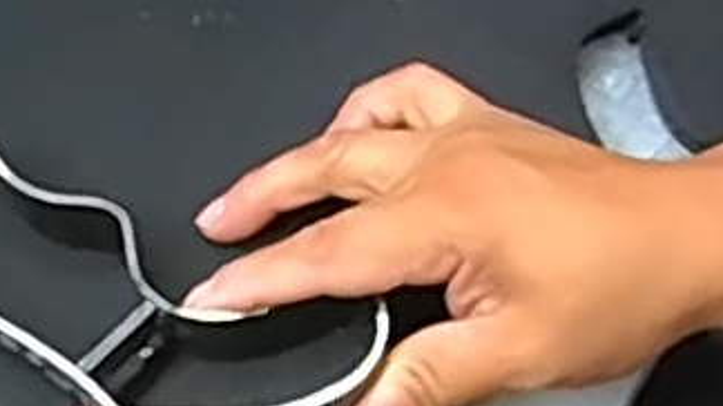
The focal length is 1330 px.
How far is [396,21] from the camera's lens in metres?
0.457

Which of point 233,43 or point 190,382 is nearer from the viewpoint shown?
point 190,382

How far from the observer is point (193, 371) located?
1.295ft

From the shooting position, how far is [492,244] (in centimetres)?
35.8

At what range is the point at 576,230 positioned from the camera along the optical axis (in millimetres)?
359

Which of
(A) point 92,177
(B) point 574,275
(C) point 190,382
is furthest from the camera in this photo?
(A) point 92,177

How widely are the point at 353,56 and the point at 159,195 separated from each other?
0.270 feet

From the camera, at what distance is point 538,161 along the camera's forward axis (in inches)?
14.62

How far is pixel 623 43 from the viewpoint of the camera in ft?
1.553

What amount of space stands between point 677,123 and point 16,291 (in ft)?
0.737

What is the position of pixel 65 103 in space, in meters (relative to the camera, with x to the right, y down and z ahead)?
(-0.100, -0.034, 0.445)

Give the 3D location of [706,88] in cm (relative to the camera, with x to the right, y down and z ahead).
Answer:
(11.4, -3.8, 45.3)

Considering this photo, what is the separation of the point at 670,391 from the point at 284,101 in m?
0.164

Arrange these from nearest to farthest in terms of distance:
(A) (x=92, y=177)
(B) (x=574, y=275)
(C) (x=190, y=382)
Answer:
(B) (x=574, y=275), (C) (x=190, y=382), (A) (x=92, y=177)

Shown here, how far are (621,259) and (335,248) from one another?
75mm

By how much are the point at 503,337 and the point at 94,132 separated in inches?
6.26

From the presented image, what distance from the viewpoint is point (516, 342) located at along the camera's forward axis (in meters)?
0.365

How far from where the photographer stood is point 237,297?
369 millimetres

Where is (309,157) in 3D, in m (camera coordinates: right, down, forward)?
(-0.016, -0.014, 0.405)

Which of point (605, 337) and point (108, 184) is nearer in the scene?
point (605, 337)

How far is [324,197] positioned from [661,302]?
10.5cm

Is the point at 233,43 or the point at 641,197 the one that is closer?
the point at 641,197

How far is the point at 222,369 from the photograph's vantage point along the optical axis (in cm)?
39.4
